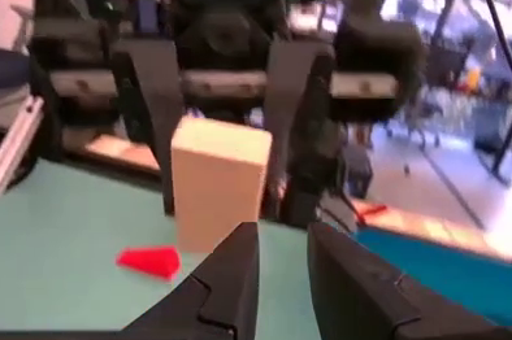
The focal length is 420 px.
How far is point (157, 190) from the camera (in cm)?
60.0
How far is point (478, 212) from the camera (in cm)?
297.0
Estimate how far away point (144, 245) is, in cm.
48.0
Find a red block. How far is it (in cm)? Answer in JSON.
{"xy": [155, 260], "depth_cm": 43.8}
